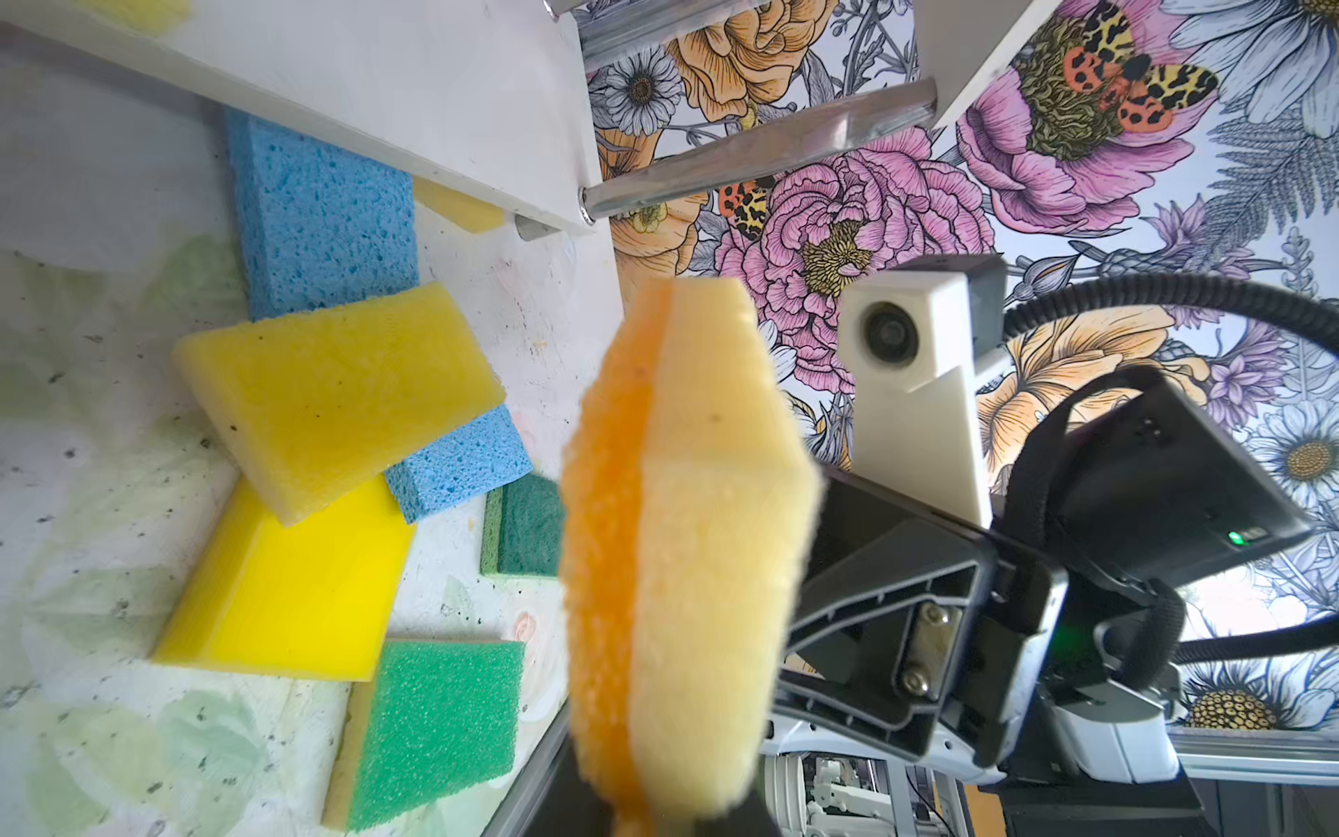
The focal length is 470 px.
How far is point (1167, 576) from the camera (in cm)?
16.8
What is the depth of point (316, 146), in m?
0.21
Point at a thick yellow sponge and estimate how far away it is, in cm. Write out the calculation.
Pixel: (332, 390)
Edges: (224, 439), (455, 305)
Size in the image = sqrt((455 - 224)^2 + (439 - 305)^2) = 267 px
Real size: about 11.4 cm
Depth = focal length * real size / size in the image = 470 * 11.4 / 267 = 20.1 cm
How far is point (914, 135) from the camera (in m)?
0.63
